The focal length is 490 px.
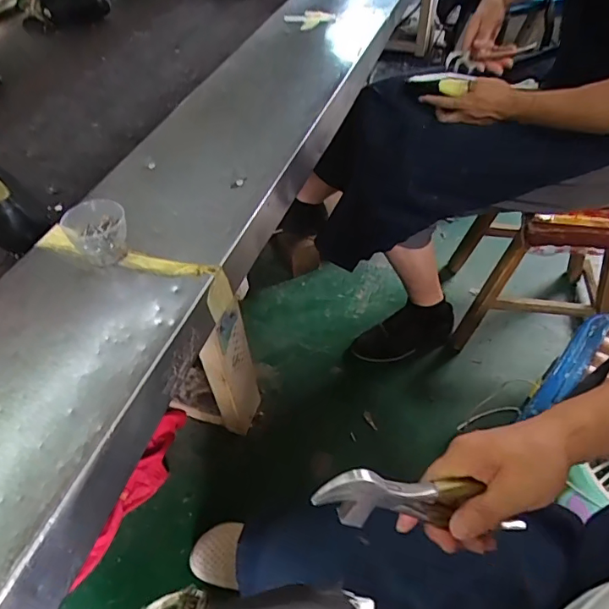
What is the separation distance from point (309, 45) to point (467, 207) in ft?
1.38

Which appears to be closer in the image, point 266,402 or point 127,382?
point 127,382

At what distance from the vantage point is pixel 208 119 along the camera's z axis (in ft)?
2.38

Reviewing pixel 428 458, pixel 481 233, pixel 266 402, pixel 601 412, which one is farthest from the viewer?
pixel 481 233

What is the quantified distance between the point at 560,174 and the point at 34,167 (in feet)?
2.82

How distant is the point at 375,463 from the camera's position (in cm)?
109.9

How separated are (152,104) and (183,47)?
228 millimetres

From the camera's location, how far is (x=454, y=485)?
0.38 meters

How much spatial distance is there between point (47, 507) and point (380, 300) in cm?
110.1

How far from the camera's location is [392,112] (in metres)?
0.95

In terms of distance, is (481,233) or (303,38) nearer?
(303,38)

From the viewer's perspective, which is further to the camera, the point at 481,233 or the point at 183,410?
the point at 481,233

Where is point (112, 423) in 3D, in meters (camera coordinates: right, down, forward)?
(-0.161, 0.100, 0.415)

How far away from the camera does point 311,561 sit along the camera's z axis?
1.608 ft

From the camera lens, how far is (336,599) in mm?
251

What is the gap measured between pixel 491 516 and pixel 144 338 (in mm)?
335

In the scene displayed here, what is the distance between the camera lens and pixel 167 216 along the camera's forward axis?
58.6 cm

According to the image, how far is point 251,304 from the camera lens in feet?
4.55

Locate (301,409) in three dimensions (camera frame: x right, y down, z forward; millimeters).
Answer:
(-7, 253, 1187)

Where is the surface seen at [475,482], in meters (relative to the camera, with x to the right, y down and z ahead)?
(0.132, 0.137, 0.381)

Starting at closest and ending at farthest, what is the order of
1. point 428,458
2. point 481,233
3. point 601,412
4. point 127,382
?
point 601,412 → point 127,382 → point 428,458 → point 481,233

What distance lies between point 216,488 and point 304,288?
0.60 meters

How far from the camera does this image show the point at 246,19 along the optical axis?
1.06 meters
